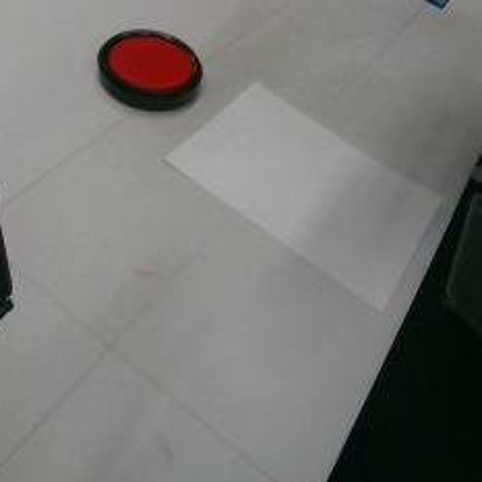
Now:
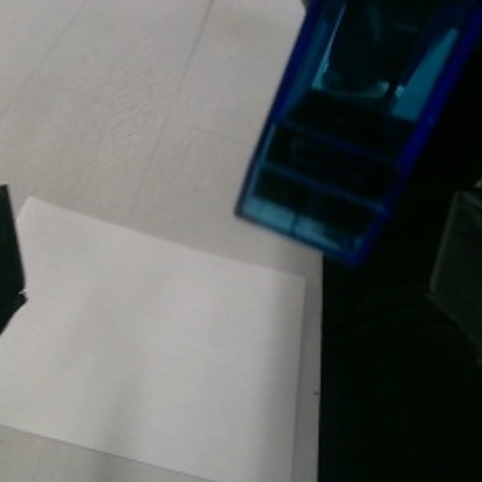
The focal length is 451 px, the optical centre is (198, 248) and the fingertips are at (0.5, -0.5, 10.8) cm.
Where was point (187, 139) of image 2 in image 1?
[377, 85]
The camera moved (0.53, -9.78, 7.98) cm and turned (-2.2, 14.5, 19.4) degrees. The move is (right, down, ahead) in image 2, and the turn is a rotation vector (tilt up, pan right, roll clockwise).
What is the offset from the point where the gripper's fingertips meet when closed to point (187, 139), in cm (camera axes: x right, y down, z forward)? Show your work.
Same point in image 1: (377, 85)
Lens distortion: small
With the camera's turn undone = (377, 85) rotated by (2.2, -14.5, -19.4) degrees = (195, 44)
Parallax in y = 44 - 139 = -95 px
Pixels from centre = 44 - 248 = -204 px
Depth = (focal length × move down - pixels from centre × move ahead) / parallax = (451 × (-9.78) - (-204) × 7.98) / (-95) = (-4410.78 - (-1627.92)) / (-95) = -2782.86 / (-95) = 29.3 cm
Right of the camera = (x - centre x) × depth / focal length = (187 - 198) × 29.3 / 451 = -0.7 cm
Down from the camera = (y - centre y) × depth / focal length = (139 - 248) × 29.3 / 451 = -7.1 cm
Offset = (right, down, depth) - fingertips = (-0.7, -7.1, 29.3) - (0.5, -0.5, 10.8) = (-1.2, -6.6, 18.5) cm
Between the fingers? no
